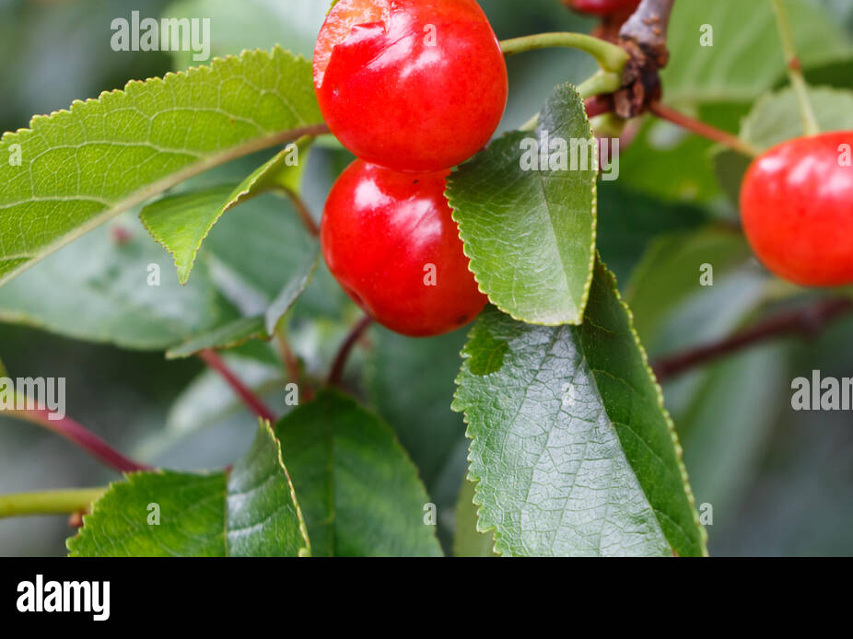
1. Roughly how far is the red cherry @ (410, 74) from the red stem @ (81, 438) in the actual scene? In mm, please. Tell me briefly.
Close to 75 millimetres.
